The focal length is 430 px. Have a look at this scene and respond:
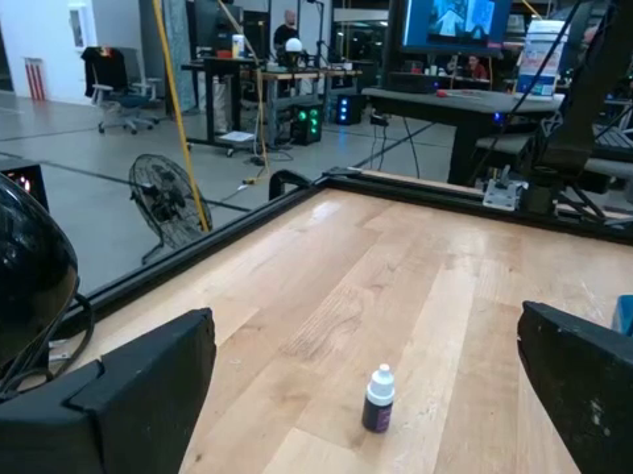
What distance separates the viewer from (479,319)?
16.56 inches

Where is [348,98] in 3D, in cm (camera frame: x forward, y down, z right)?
(457.1, -148.5, 34.7)

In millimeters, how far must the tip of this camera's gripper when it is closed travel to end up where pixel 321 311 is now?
311

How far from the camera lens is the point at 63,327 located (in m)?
0.344

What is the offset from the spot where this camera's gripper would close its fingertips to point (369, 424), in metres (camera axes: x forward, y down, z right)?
(0.175, 0.106, 0.024)

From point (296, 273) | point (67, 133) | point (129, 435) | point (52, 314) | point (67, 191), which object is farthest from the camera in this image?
point (67, 133)

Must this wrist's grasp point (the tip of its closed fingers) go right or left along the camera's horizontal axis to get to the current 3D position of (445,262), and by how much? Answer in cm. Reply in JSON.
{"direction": "right", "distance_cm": 15.0}

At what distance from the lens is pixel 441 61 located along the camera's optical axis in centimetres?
129.6

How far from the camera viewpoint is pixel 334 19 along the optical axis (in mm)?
4248

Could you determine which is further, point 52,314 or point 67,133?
point 67,133

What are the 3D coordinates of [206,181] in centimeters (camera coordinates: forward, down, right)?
(317.1, -41.3, -81.1)

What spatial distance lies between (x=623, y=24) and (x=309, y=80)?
13.321 ft

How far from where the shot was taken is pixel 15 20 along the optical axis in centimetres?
464.3

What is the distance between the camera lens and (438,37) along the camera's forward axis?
3.847 feet

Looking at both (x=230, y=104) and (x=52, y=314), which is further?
(x=230, y=104)

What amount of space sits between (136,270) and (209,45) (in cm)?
399.4

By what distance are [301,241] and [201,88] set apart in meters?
4.333

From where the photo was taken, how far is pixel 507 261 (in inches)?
21.67

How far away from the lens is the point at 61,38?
456.5cm

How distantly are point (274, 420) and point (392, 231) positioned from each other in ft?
1.276

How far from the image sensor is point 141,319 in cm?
38.1

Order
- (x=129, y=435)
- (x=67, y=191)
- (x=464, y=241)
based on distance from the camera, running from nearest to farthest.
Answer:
(x=129, y=435), (x=464, y=241), (x=67, y=191)

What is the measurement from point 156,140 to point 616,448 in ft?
14.233

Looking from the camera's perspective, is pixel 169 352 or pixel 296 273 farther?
pixel 296 273

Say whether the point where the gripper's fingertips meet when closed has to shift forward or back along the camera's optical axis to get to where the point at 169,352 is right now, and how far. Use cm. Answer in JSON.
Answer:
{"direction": "back", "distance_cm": 2.8}

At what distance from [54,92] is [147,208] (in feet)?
12.449

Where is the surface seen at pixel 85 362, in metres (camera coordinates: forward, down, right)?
(0.320, 0.095, -0.174)
